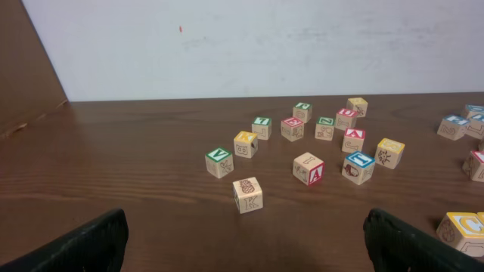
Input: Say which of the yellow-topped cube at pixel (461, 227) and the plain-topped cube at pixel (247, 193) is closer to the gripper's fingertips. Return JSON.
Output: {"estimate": "plain-topped cube"}
